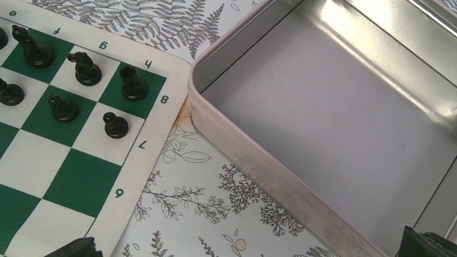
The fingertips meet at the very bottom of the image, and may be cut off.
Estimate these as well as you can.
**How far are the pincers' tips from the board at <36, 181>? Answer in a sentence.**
The board lies roughly 18.3 cm from the fingertips.

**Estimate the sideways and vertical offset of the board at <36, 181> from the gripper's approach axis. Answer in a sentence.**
The alignment correction needed for the board at <36, 181> in the gripper frame is 14.5 cm left and 4.4 cm down.

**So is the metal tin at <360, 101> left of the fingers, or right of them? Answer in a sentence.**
To center on the metal tin at <360, 101>, the arm must translate right.

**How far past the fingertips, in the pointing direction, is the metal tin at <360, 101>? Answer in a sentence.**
Looking down the gripper's axis, the fingertips are behind the metal tin at <360, 101> by 18.6 cm.

